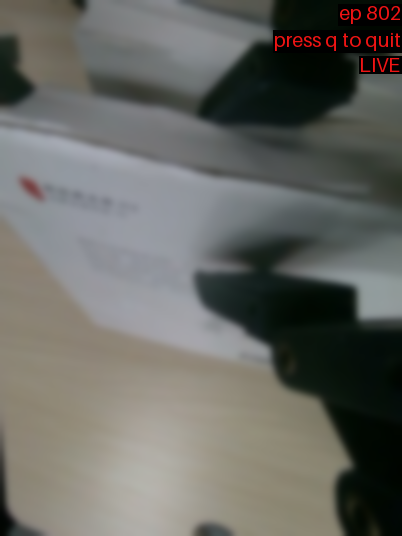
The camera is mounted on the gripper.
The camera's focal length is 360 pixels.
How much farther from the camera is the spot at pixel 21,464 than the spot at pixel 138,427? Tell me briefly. About 6.2 centimetres.
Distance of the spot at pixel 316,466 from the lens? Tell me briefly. 31.7 centimetres, roughly.
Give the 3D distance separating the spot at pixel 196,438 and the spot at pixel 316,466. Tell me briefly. Looks like 10.5 centimetres.
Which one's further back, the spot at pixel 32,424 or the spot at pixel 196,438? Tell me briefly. The spot at pixel 32,424, by depth.
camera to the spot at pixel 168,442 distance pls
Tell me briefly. About 35.2 centimetres from the camera.
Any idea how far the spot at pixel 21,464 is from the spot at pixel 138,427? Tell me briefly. Somewhere around 16.8 centimetres.
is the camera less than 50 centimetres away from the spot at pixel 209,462 yes
